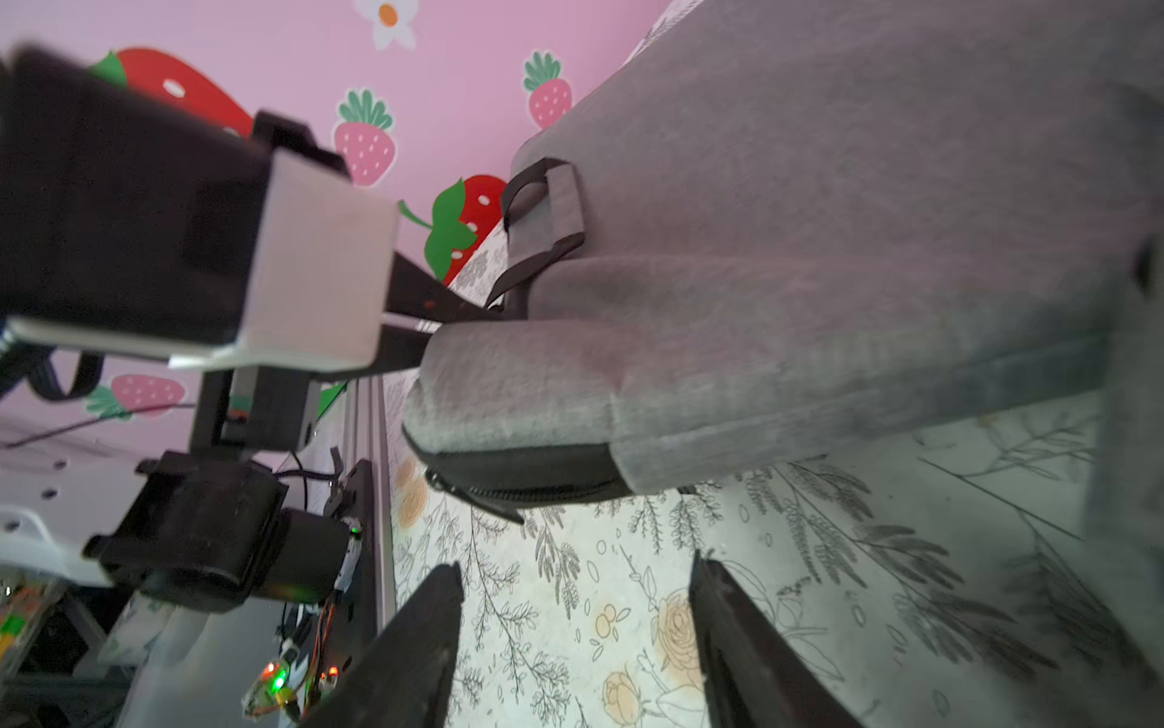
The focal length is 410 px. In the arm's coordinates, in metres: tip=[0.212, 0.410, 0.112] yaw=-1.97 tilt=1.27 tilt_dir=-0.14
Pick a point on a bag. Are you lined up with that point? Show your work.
Bag: at (830, 223)
Spot straight below the gripper: (742, 646)
Offset right in the picture ≈ 0.086 m
Offset up in the picture ≈ 0.109 m
Picture right, in the arm's axes = (cos(yaw), sin(yaw)) = (cos(-1.97), sin(-1.97)) = (-0.389, -0.921)
Picture up, in the arm's axes = (-sin(yaw), cos(yaw)) = (0.921, -0.389)
Move = offset right * picture right + offset up * picture up = 0.086 * (-0.389, -0.921) + 0.109 * (0.921, -0.389) = (0.067, -0.122) m
Goal = tip + move = (0.212, 0.410) + (0.067, -0.122) = (0.279, 0.288) m
Distance to move = sqrt(0.067^2 + (-0.122)^2) = 0.139 m
Lined up (within 0.02 m)? 0.139 >= 0.02, so no
